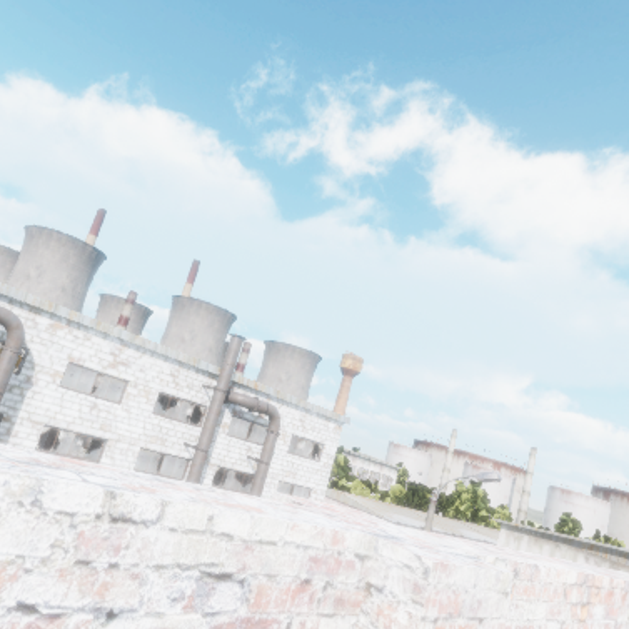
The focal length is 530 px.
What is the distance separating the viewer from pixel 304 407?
98.2 ft

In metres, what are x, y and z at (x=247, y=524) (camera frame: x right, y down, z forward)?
(-0.18, 0.55, 1.39)

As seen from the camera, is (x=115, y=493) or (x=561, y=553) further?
(x=561, y=553)

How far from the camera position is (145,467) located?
42165mm

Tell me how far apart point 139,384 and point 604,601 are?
21.0m

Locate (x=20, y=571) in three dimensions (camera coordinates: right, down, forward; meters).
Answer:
(-0.57, 0.50, 0.97)

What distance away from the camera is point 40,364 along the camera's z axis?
1913cm

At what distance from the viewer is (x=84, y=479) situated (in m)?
1.12

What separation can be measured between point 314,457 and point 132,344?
15.0m

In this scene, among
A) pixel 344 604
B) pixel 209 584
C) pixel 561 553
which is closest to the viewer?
pixel 209 584

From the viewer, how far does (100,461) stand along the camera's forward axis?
21.2m

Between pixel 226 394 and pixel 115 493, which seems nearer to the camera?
pixel 115 493

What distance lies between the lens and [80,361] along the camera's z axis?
800 inches

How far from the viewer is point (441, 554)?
1916 millimetres

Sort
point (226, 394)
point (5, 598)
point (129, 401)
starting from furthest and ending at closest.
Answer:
point (226, 394)
point (129, 401)
point (5, 598)

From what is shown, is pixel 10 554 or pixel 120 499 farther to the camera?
pixel 120 499

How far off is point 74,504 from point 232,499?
0.59 metres

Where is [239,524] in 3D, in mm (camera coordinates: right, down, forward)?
(-203, 544, 1373)

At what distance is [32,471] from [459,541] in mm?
2183

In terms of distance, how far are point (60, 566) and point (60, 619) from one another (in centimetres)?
11

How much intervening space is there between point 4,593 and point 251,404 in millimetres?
24992

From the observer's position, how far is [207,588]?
1.31m

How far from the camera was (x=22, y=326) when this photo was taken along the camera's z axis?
1750cm
